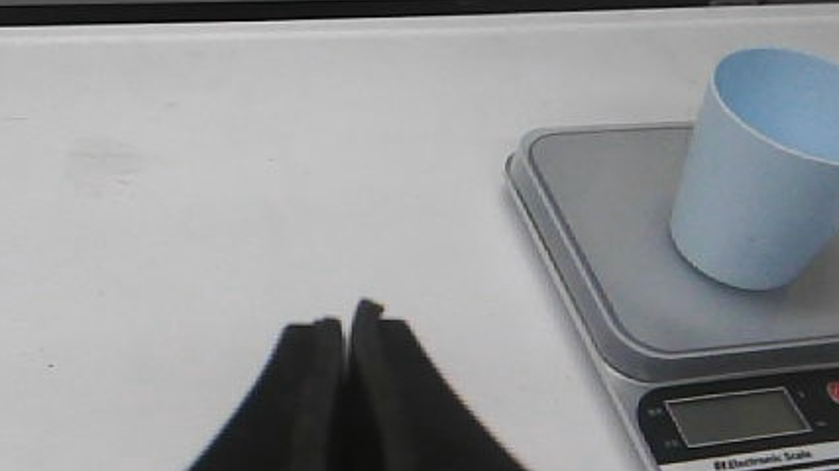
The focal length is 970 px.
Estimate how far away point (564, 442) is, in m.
0.385
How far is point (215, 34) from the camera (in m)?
0.575
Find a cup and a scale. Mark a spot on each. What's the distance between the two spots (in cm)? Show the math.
Cup: pixel (777, 185), depth ≈ 36.8 cm
Scale: pixel (798, 391), depth ≈ 39.7 cm
Difference across the image ≈ 8.7 cm
Depth difference = 39.7 − 36.8 = 2.9 cm
Distance = √(difference across the image² + depth difference²) = √(8.7² + 2.9²) = 9.2 cm
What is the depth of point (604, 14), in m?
0.638
